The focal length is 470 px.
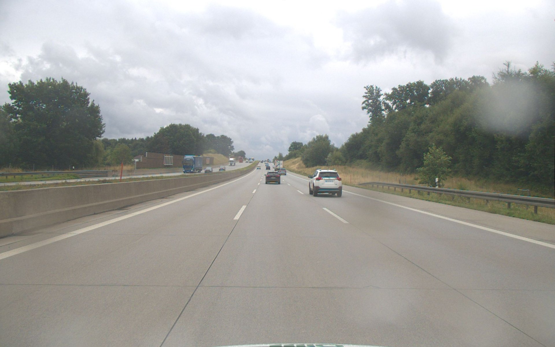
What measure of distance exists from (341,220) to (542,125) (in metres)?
41.2

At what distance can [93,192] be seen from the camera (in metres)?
16.0

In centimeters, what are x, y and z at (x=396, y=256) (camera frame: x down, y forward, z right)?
(152, 869, 212)

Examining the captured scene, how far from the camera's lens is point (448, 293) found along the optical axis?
6.06 m

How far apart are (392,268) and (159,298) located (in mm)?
3824

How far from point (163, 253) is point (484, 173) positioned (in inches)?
2317

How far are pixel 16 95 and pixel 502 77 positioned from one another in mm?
67657

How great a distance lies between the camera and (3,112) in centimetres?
6296

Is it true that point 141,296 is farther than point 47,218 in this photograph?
No

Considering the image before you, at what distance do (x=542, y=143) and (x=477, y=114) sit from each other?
11.4m

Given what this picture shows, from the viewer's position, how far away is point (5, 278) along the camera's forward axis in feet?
21.5

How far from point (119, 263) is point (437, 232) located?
811 cm

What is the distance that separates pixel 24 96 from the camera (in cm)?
6961

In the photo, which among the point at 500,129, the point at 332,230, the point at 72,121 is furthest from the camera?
the point at 72,121

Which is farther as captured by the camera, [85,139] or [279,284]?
[85,139]

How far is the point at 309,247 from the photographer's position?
9.58 meters

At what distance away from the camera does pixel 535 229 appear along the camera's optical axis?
43.6 feet

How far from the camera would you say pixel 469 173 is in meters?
64.8

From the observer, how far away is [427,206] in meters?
21.6

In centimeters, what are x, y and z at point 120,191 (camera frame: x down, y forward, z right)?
(80, 1899, -656)

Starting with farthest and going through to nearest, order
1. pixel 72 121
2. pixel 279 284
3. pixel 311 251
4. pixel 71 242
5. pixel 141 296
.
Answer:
pixel 72 121 → pixel 71 242 → pixel 311 251 → pixel 279 284 → pixel 141 296

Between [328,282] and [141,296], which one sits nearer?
[141,296]

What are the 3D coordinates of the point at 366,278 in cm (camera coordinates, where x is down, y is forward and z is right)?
(150, 683, 124)
